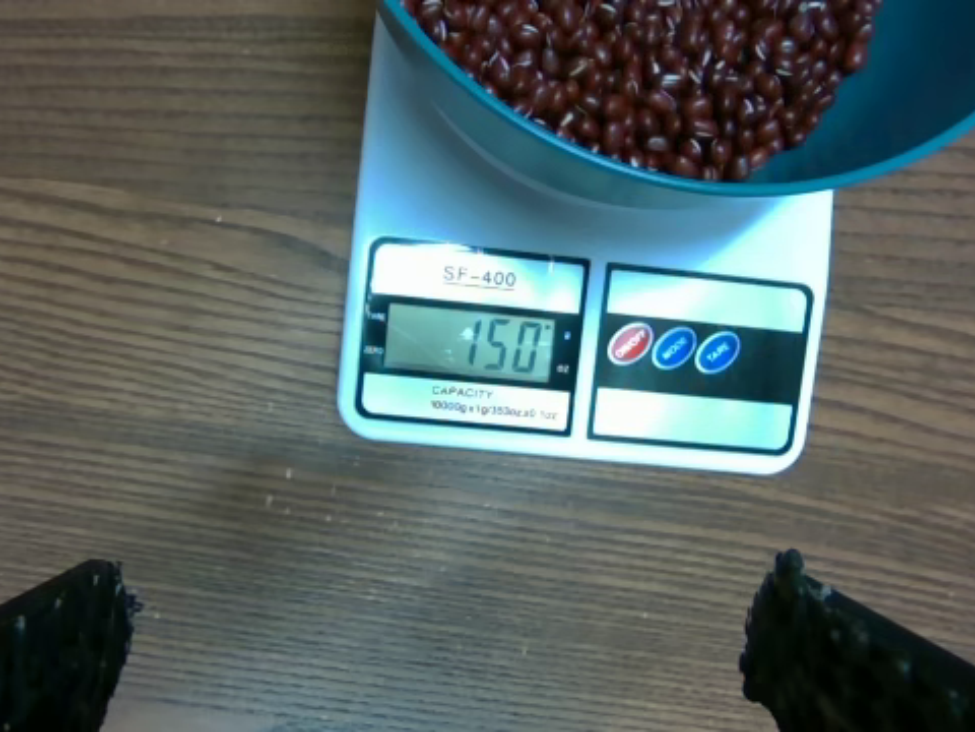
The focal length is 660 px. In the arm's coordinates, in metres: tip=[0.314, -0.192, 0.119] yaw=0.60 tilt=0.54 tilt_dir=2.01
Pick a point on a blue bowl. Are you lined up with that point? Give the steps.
Blue bowl: at (957, 49)
Spot straight below the gripper: (413, 499)
Offset right in the image ≈ 0.122 m
Offset up in the image ≈ 0.113 m
Image right, in the arm's axes = (cos(yaw), sin(yaw)) = (cos(0.60), sin(0.60)) = (0.825, 0.565)
Image up, in the arm's axes = (-sin(yaw), cos(yaw)) = (-0.565, 0.825)
Move = offset right × image right + offset up × image up = 0.122 × (0.825, 0.565) + 0.113 × (-0.565, 0.825) = (0.037, 0.162) m
New position = tip + move = (0.314, -0.192) + (0.037, 0.162) = (0.351, -0.030) m
Length of the move = √(0.037² + 0.162²) = 0.166 m
Lined up (within 0.02 m)? 0.166 ≥ 0.02, so no
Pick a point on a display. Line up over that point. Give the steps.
Display: at (478, 344)
Spot straight below the gripper: (413, 499)
Offset right in the image ≈ 0.019 m
Offset up in the image ≈ 0.050 m
Image right, in the arm's axes = (cos(yaw), sin(yaw)) = (cos(0.60), sin(0.60)) = (0.825, 0.565)
Image up, in the arm's axes = (-sin(yaw), cos(yaw)) = (-0.565, 0.825)
Move = offset right × image right + offset up × image up = 0.019 × (0.825, 0.565) + 0.050 × (-0.565, 0.825) = (-0.013, 0.052) m
New position = tip + move = (0.314, -0.192) + (-0.013, 0.052) = (0.301, -0.140) m
Length of the move = √((-0.013)² + 0.052²) = 0.054 m
Lined up to begin with (within 0.02 m)? 0.054 ≥ 0.02, so no
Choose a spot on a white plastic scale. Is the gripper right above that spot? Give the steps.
White plastic scale: at (577, 328)
Spot straight below the gripper: (413, 499)
Offset right in the image ≈ 0.050 m
Offset up in the image ≈ 0.055 m
Image right, in the arm's axes = (cos(yaw), sin(yaw)) = (cos(0.60), sin(0.60)) = (0.825, 0.565)
Image up, in the arm's axes = (-sin(yaw), cos(yaw)) = (-0.565, 0.825)
Move = offset right × image right + offset up × image up = 0.050 × (0.825, 0.565) + 0.055 × (-0.565, 0.825) = (0.010, 0.074) m
New position = tip + move = (0.314, -0.192) + (0.010, 0.074) = (0.324, -0.118) m
Length of the move = √(0.010² + 0.074²) = 0.075 m
Lined up (within 0.02 m)? 0.075 ≥ 0.02, so no
